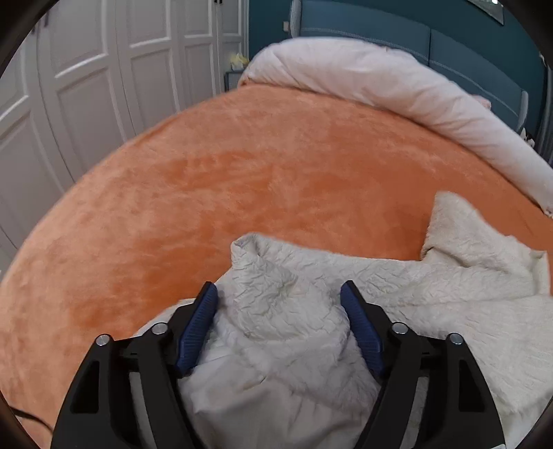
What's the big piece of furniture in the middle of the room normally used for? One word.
Sleeping

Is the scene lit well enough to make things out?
Yes, it's bright enough to see everything clearly.

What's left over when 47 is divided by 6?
The remainder is 5, since 6 times 7 is 42.

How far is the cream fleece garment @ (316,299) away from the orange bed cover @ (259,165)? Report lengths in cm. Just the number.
19.3

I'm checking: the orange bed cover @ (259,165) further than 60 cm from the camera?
Nope

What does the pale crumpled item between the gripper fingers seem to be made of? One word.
Fabric

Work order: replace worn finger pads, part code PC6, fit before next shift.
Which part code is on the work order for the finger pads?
Part code PC6

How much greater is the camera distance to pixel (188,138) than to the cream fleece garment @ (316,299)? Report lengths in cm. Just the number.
20.3

